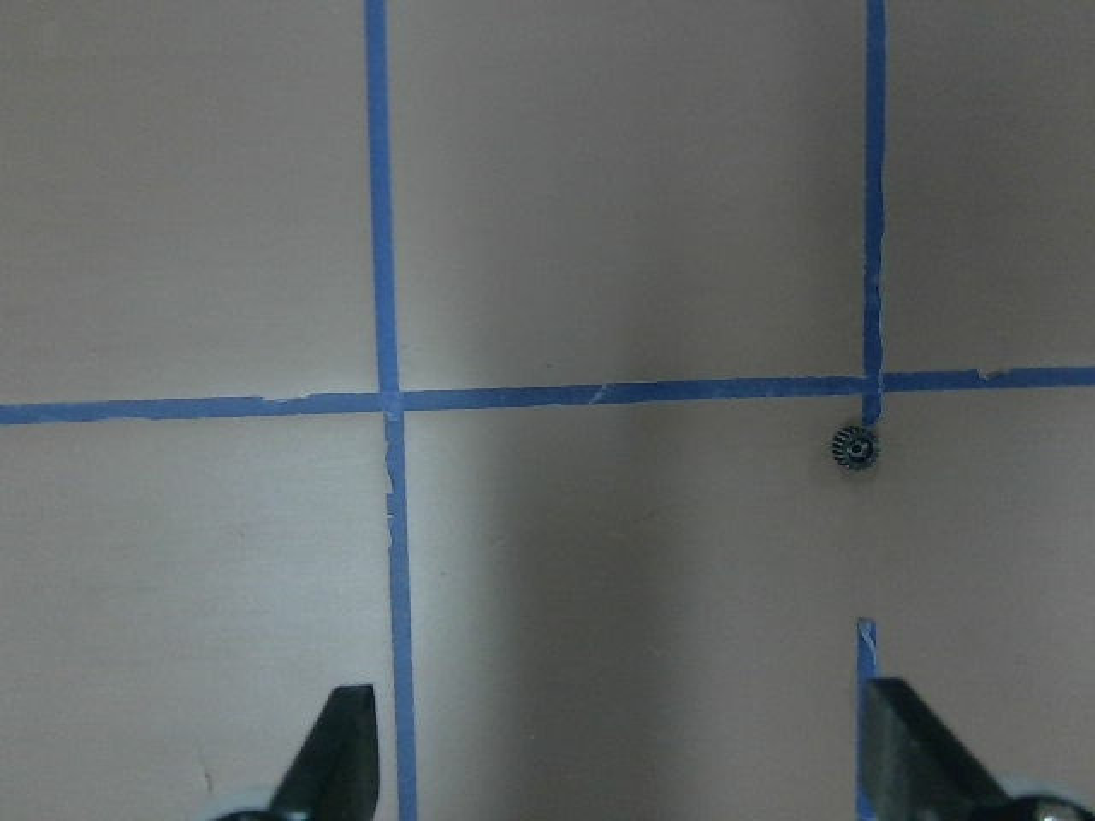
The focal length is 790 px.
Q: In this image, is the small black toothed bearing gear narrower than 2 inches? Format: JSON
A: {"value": true}
